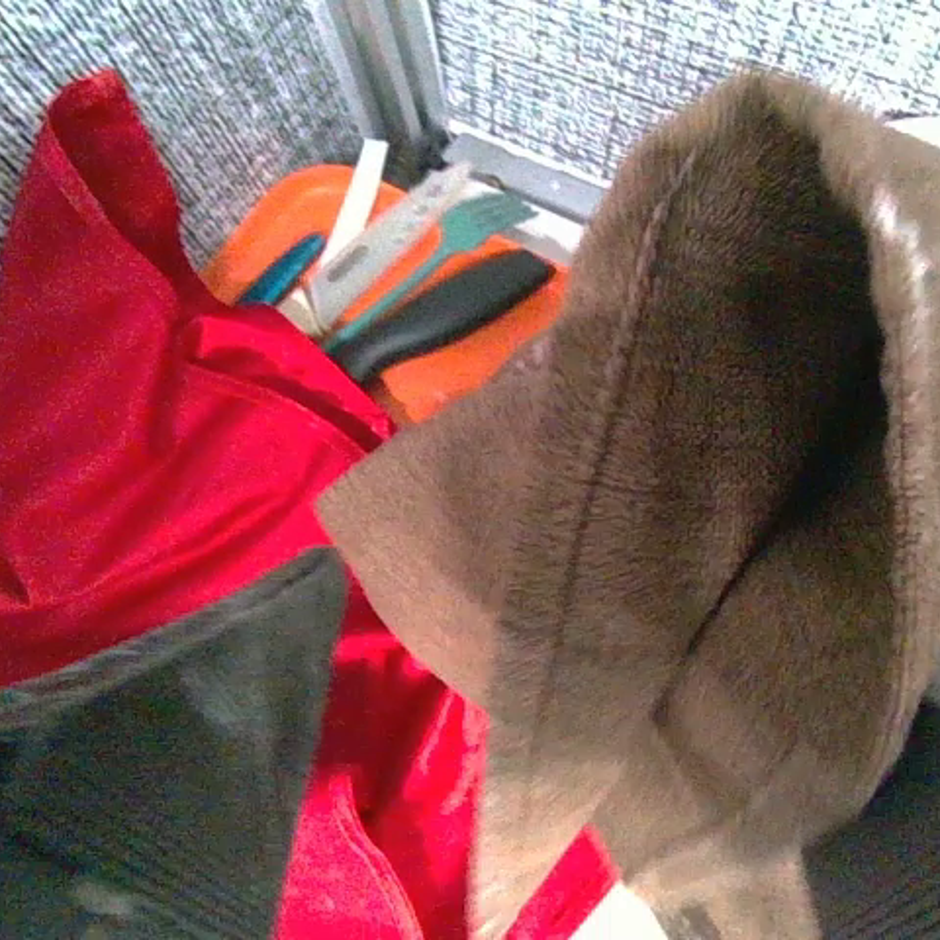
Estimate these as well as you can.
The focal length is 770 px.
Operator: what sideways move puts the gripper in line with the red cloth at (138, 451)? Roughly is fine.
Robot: From here, 7 inches left.
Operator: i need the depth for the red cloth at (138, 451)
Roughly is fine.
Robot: Estimated at 13 inches.
